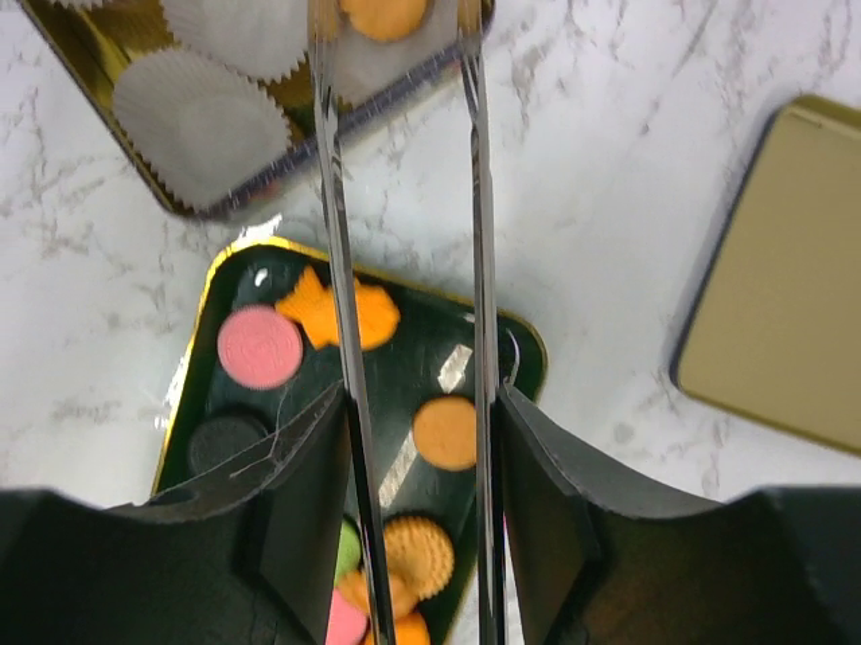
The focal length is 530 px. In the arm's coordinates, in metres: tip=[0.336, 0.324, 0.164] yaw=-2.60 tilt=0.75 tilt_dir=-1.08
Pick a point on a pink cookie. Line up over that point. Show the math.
Pink cookie: at (258, 341)
Going straight down, the gripper lands at: (410, 332)
Offset right in the picture ≈ -0.081 m
Offset up in the picture ≈ -0.004 m
Picture right, in the arm's axes = (cos(yaw), sin(yaw)) = (cos(-2.60), sin(-2.60)) = (-0.857, -0.516)
Picture up, in the arm's axes = (-sin(yaw), cos(yaw)) = (0.516, -0.857)
Move = offset right × picture right + offset up × picture up = -0.081 × (-0.857, -0.516) + (-0.004) × (0.516, -0.857) = (0.067, 0.045) m
Goal = tip + move = (0.336, 0.324) + (0.067, 0.045) = (0.403, 0.369) m
Length of the move = √(0.067² + 0.045²) = 0.081 m
Lined up already (within 0.02 m)? 0.081 ≥ 0.02, so no
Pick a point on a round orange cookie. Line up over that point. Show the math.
Round orange cookie: at (444, 423)
Going straight down, the gripper lands at: (410, 332)
Offset right in the picture ≈ 0.018 m
Offset up in the picture ≈ -0.051 m
Picture right, in the arm's axes = (cos(yaw), sin(yaw)) = (cos(-2.60), sin(-2.60)) = (-0.857, -0.516)
Picture up, in the arm's axes = (-sin(yaw), cos(yaw)) = (0.516, -0.857)
Move = offset right × picture right + offset up × picture up = 0.018 × (-0.857, -0.516) + (-0.051) × (0.516, -0.857) = (-0.042, 0.034) m
Goal = tip + move = (0.336, 0.324) + (-0.042, 0.034) = (0.294, 0.358) m
Length of the move = √((-0.042)² + 0.034²) = 0.054 m
Lined up already (within 0.02 m)? 0.054 ≥ 0.02, so no
